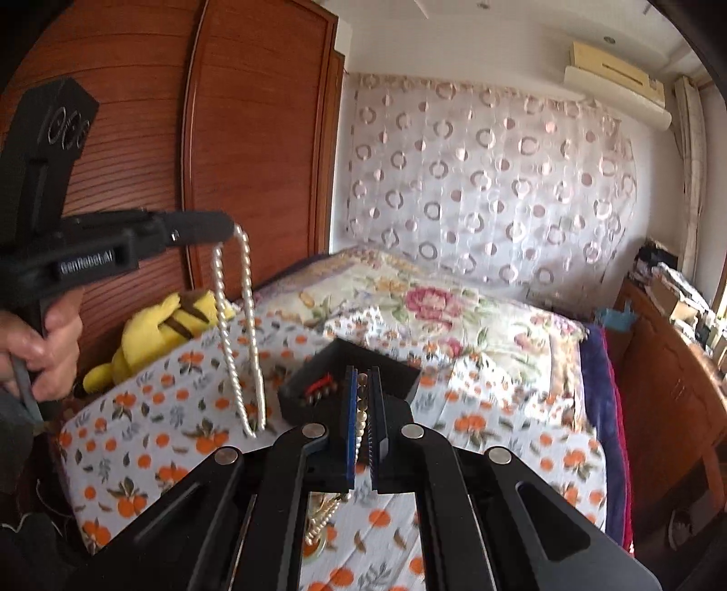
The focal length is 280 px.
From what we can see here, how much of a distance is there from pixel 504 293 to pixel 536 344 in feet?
3.63

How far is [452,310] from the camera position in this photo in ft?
3.74

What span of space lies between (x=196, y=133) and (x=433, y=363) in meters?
1.07

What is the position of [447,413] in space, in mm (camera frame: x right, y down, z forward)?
(114, 141, 341)

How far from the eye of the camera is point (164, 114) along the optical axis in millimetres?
550

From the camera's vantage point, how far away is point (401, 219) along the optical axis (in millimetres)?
2133

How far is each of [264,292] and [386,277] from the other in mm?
603

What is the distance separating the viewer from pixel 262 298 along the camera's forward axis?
964mm

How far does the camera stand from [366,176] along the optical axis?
2.11 metres

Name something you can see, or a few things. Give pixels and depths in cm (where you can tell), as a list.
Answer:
- orange-patterned white bedsheet (136,437)
- yellow plush toy (159,331): 51.4 cm
- black open jewellery box (391,363): 35.1 cm

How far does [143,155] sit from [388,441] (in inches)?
38.11

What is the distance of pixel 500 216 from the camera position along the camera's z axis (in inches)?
69.02

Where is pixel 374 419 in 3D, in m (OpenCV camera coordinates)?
(0.004, 0.037, 0.087)

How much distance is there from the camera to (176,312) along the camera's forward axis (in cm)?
59.1

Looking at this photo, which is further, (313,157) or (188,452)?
(313,157)

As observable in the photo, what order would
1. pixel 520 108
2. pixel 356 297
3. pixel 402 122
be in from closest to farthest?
pixel 356 297, pixel 520 108, pixel 402 122

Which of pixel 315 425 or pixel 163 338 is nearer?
pixel 315 425

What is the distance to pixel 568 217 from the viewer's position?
1.48 m
